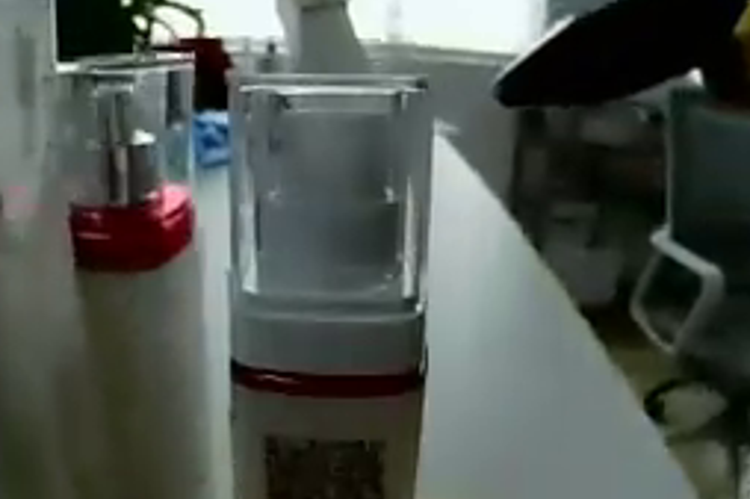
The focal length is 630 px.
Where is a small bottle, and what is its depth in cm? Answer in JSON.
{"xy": [329, 146], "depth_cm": 7.8}
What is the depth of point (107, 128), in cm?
13.5
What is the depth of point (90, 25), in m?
0.804
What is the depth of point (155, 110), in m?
0.144
